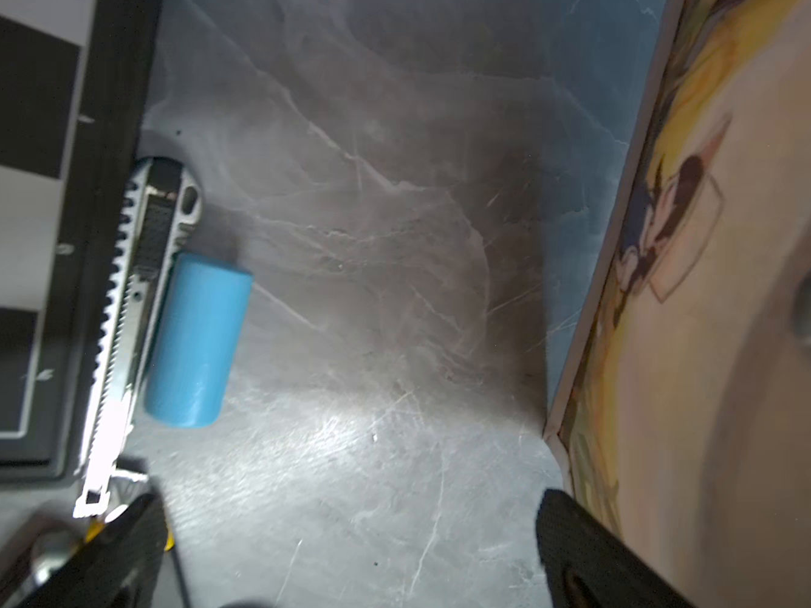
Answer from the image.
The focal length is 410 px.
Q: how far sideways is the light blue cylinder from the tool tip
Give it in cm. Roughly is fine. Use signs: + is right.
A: -6
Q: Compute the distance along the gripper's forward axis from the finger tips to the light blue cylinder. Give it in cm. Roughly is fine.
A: 6
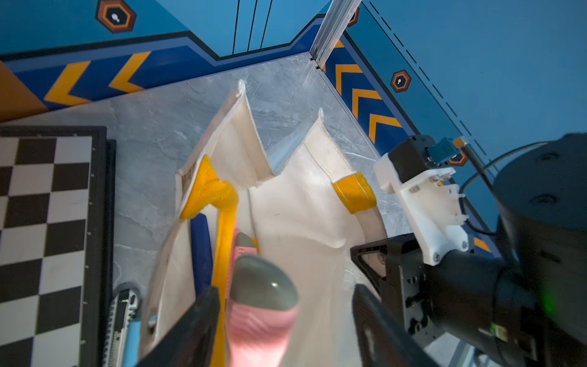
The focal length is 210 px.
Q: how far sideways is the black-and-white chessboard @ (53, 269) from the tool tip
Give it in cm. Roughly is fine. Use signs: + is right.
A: -26
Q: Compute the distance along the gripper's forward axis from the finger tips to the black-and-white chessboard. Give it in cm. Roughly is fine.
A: 10
